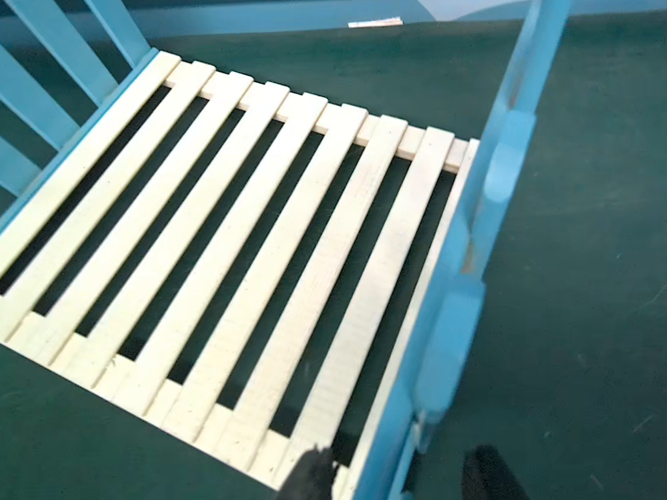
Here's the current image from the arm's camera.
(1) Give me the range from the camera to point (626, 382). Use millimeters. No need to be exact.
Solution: 195
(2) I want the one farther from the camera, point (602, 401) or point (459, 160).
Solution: point (459, 160)
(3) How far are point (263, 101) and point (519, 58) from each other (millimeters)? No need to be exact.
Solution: 237
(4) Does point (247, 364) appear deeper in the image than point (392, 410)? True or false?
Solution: True.
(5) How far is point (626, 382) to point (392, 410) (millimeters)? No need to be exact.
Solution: 190
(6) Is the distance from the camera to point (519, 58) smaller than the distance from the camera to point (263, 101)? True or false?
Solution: True.
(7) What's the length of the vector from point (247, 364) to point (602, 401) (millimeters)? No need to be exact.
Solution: 187
